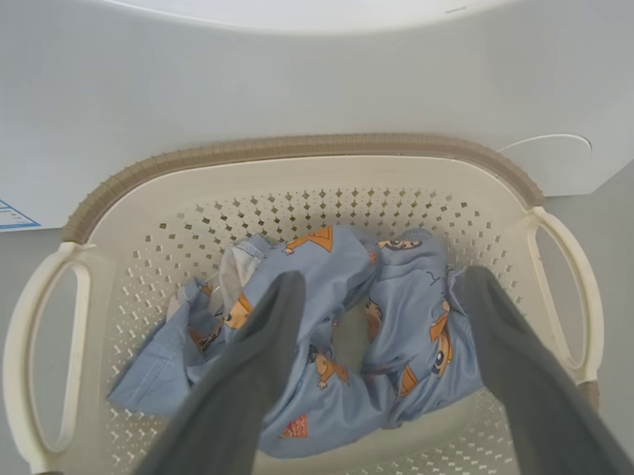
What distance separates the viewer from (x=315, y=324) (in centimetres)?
26.9

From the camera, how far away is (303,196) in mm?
304

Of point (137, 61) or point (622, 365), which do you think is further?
point (622, 365)

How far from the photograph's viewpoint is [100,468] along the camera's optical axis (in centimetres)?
23.2

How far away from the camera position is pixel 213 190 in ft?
0.94

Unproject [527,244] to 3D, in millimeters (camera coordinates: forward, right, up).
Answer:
(251, 138, -5)

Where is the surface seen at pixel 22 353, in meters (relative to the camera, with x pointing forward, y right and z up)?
(0.209, -0.131, -0.052)

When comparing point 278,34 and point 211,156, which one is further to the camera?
point 211,156

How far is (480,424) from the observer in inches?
11.49

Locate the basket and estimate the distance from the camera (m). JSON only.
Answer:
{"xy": [296, 145], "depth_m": 0.265}

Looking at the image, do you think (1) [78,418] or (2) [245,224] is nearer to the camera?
(1) [78,418]

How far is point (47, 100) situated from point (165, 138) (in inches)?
2.30

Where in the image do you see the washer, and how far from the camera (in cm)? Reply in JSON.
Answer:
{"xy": [197, 77], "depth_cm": 21.3}

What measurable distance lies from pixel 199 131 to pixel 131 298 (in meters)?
0.11

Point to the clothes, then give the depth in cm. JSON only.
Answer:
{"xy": [404, 332], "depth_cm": 27.6}

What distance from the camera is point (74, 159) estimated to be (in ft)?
0.90

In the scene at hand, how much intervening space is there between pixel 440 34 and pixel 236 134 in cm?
13.5

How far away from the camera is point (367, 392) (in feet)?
0.92

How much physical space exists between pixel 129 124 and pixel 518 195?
23.9cm

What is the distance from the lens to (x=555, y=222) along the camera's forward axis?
228 millimetres
